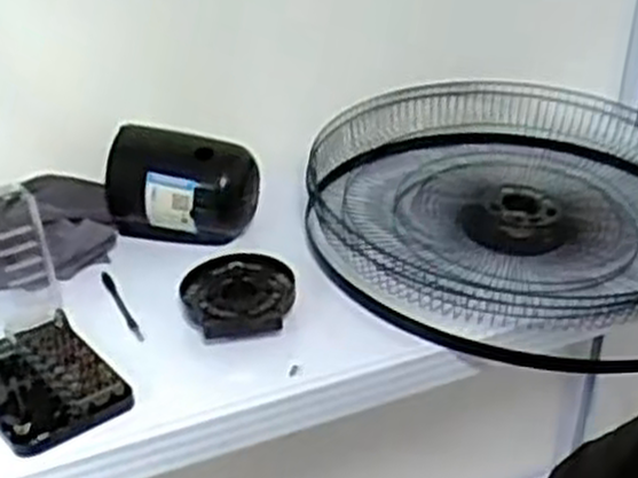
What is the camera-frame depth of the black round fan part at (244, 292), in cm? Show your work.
Edges: (179, 295), (295, 295)
True span parallel to the image plane ≈ 11.8 cm
Span in pixels = 295 − 179 = 116 px
Focal length ≈ 900 px
Depth = focal length × true span / span in pixels = 900 × 11.8 / 116 = 91.6 cm
